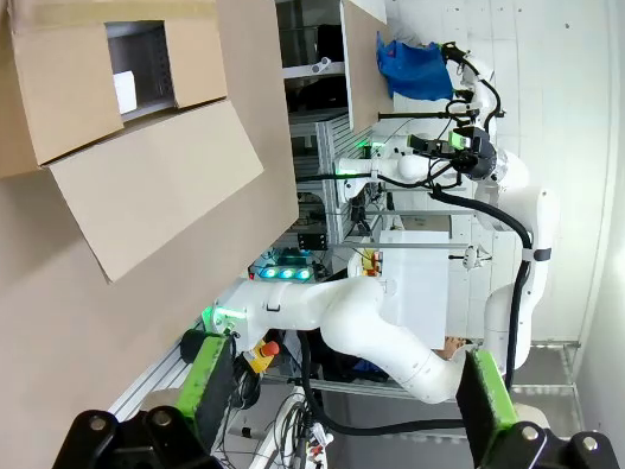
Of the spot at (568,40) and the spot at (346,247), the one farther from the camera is the spot at (568,40).
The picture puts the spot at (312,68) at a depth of 1.78 m.
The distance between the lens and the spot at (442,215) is 2.90 m.
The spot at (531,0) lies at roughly 2.78 m from the camera.
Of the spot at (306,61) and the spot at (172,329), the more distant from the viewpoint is the spot at (306,61).
